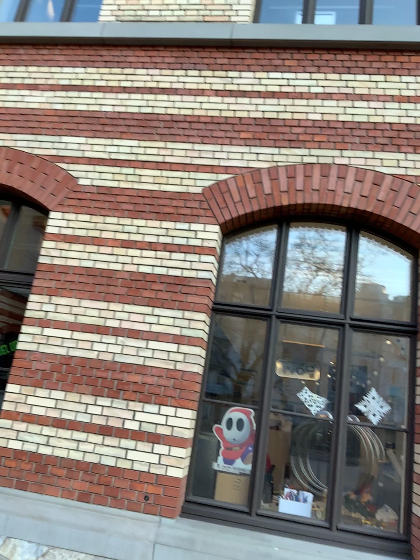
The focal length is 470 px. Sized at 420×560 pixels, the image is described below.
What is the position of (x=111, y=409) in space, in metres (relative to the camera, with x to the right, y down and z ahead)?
(-0.77, 1.06, 3.67)

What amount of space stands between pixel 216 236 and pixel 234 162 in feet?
2.32

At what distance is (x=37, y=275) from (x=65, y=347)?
727 millimetres

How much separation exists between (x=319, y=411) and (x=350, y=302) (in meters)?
0.93

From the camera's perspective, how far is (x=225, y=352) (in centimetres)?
399

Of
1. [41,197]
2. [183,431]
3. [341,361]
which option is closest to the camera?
[183,431]

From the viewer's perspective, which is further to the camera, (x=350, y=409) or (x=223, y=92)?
(x=223, y=92)

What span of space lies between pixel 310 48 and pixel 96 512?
14.3ft

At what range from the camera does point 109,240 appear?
4082 mm

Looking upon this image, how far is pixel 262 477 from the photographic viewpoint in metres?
3.69

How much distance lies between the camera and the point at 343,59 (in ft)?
14.0

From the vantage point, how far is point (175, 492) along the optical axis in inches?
138

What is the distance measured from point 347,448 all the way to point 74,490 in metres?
2.13

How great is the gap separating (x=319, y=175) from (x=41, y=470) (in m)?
3.29

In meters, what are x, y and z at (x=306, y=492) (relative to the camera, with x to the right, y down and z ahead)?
(0.76, 1.71, 3.66)

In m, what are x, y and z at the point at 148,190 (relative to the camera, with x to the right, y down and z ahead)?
(-0.54, -0.75, 4.17)

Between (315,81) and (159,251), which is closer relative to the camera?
(159,251)

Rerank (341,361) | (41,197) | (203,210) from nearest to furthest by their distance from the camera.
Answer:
(341,361) → (203,210) → (41,197)

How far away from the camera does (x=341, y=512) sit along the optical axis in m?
3.55

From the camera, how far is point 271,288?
4.02 m

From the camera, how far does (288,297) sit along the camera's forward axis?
3.99m

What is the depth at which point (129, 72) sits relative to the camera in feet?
15.1
